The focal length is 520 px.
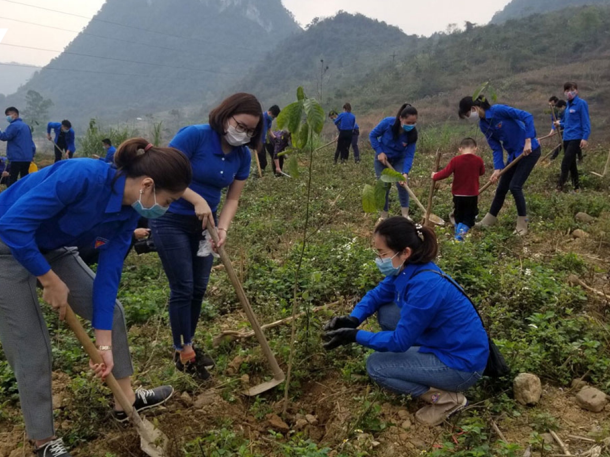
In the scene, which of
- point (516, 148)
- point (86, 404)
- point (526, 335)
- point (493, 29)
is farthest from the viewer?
point (493, 29)

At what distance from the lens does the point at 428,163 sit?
12.1 m

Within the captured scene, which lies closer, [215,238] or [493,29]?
[215,238]

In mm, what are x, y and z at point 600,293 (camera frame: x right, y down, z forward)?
(2176, 479, 3894)

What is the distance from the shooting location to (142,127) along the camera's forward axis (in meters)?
76.3

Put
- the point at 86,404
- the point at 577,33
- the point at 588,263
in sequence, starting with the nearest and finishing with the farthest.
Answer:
the point at 86,404, the point at 588,263, the point at 577,33

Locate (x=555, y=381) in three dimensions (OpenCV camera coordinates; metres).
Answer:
(1.38, 0.84, 2.89)

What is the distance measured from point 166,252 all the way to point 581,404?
2.31 meters

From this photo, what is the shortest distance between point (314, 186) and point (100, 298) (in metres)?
7.69

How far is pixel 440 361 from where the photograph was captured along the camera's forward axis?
2630 mm

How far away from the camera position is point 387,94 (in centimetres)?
4336

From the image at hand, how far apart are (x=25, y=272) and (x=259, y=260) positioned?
3.25 metres

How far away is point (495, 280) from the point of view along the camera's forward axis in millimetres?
4057

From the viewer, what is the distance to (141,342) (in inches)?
144

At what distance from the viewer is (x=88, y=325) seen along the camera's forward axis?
13.1 ft

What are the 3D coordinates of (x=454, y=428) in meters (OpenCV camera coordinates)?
(0.74, 0.99, 2.57)

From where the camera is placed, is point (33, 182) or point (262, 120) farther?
point (262, 120)

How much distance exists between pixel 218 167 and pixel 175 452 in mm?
1460

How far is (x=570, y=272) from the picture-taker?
14.5 ft

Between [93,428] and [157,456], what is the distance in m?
0.49

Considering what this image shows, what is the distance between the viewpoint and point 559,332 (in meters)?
3.20

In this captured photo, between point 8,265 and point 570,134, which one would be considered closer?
point 8,265

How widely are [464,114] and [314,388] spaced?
3.56 metres
